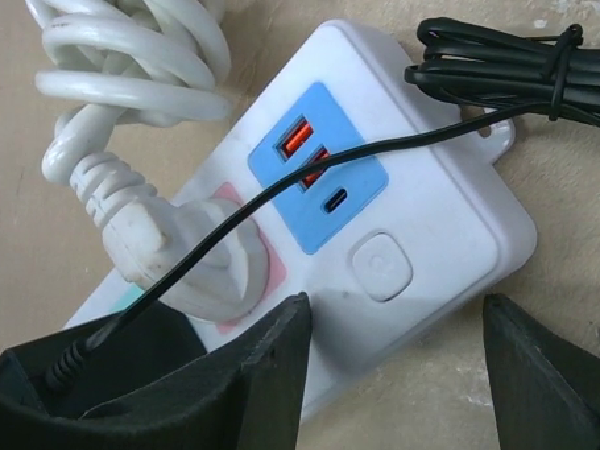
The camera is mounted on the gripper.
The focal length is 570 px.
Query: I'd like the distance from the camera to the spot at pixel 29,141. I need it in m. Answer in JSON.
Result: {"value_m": 0.287}
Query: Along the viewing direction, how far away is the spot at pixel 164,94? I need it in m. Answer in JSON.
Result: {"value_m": 0.159}
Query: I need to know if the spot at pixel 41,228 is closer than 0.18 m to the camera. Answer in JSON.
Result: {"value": false}
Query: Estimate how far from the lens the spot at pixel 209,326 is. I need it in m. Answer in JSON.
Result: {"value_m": 0.179}
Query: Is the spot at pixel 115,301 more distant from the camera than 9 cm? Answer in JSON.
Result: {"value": true}
